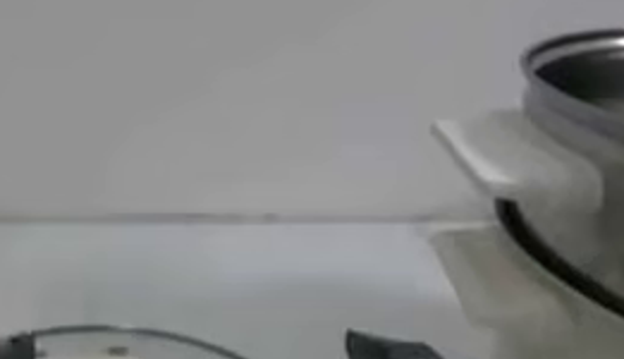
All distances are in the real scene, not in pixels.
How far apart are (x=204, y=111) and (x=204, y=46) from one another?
0.059 meters

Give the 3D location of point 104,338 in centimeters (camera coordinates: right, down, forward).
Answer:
(-14.5, 11.1, 53.2)

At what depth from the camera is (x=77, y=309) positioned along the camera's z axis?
1.869ft

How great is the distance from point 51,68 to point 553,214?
469mm

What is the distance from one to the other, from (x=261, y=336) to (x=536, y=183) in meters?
0.282

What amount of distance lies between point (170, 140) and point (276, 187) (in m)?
0.108

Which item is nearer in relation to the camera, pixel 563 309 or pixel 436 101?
pixel 563 309

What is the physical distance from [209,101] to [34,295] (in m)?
0.233

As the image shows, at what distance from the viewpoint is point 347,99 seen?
72.2 centimetres

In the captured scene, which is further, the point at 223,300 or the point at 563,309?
the point at 223,300

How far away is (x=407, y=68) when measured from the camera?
0.720 m

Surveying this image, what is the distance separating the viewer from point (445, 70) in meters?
0.726

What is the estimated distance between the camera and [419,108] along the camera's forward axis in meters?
0.735

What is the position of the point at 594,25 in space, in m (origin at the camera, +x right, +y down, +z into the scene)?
(0.236, -0.133, 0.732)

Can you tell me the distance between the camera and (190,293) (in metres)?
0.608

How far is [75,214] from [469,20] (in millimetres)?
393

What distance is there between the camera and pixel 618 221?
1.064ft

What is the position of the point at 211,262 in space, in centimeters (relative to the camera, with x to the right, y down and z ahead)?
(-8.6, 6.9, 65.9)

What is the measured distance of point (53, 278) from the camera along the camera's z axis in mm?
608

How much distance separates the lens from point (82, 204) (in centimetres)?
71.4

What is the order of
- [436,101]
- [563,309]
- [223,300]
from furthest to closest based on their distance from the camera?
1. [436,101]
2. [223,300]
3. [563,309]

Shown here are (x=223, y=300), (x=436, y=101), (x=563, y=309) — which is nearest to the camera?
(x=563, y=309)
